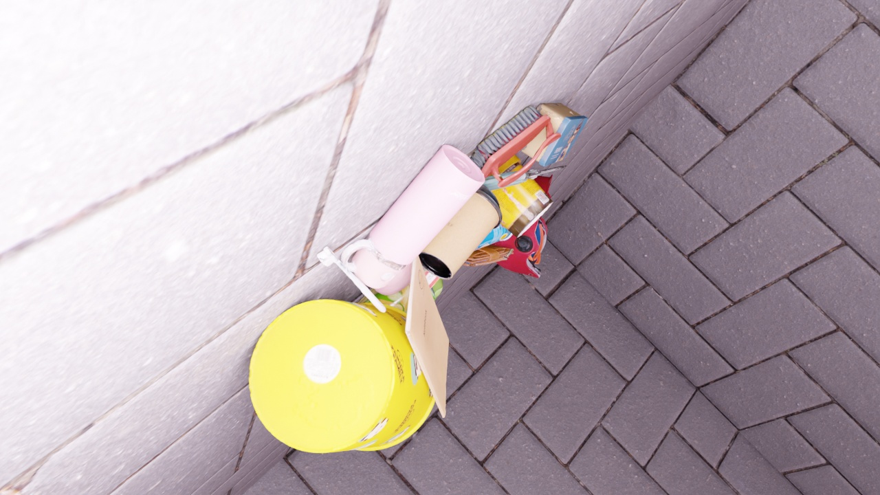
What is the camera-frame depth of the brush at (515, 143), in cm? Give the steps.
Edge pixels: (482, 174), (550, 119)
Real size parallel to the image plane ≈ 12.5 cm
Apparent size = √((550 - 482)² + (174 - 119)²) = 87 px
Focal length ≈ 630 px
Depth = focal length × real size / apparent size = 630 × 12.5 / 87 = 90.5 cm
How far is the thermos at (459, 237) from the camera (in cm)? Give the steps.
Edge pixels: (495, 199), (429, 271)
Real size parallel to the image plane ≈ 14.7 cm
Apparent size = √((495 - 429)² + (271 - 199)²) = 98 px
Depth = focal length × real size / apparent size = 630 × 14.7 / 98 = 94.5 cm
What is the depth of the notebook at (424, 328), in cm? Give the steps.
Edge pixels: (417, 258), (444, 416)
Real size parallel to the image plane ≈ 23.6 cm
Apparent size = √((444 - 417)² + (416 - 258)²) = 160 px
Depth = focal length × real size / apparent size = 630 × 23.6 / 160 = 92.9 cm
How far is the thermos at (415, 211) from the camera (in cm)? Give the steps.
Edge pixels: (473, 162), (362, 282)
Real size parallel to the image plane ≈ 19.8 cm
Apparent size = √((473 - 362)² + (282 - 162)²) = 163 px
Depth = focal length × real size / apparent size = 630 × 19.8 / 163 = 76.5 cm
